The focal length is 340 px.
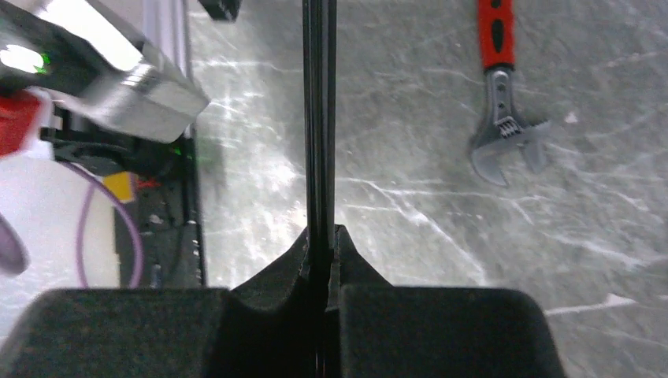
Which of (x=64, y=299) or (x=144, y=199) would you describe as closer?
(x=64, y=299)

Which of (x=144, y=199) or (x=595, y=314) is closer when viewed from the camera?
(x=595, y=314)

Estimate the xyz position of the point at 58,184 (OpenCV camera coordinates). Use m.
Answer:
(-0.420, -0.004, 0.504)

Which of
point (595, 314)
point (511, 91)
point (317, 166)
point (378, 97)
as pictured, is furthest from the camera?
point (378, 97)

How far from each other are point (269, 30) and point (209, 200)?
24.2 centimetres

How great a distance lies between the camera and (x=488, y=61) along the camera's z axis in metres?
0.36

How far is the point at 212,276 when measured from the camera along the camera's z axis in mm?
415

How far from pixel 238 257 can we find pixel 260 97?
20.5cm

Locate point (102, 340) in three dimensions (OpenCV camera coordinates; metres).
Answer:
(-0.022, 0.014, 0.031)

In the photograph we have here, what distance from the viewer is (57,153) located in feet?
1.08

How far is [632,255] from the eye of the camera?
31.1cm

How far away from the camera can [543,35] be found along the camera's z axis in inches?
14.48

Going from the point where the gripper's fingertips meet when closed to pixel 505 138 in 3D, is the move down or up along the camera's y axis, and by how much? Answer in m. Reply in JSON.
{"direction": "up", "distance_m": 0.069}

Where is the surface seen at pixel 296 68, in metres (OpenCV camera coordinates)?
(-0.056, -0.152, 0.439)

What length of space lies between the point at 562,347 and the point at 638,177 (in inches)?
6.92

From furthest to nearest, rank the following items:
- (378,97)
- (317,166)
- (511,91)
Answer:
(378,97)
(511,91)
(317,166)

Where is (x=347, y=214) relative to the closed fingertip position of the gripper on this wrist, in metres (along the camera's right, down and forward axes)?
(0.014, 0.012, 0.237)

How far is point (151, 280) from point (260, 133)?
23.1 centimetres

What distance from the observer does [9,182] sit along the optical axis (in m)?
0.53

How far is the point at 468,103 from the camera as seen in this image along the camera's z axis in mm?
375

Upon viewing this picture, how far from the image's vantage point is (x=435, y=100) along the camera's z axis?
1.265 feet

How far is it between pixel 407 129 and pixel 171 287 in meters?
0.35

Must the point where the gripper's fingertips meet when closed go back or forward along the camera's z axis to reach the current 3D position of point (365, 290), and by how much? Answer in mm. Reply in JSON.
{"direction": "back", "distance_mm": 115}

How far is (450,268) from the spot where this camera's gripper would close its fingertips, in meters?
0.24

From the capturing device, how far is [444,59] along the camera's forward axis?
1.284 feet

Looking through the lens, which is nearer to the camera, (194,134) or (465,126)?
(465,126)

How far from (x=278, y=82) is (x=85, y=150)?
8.90 inches
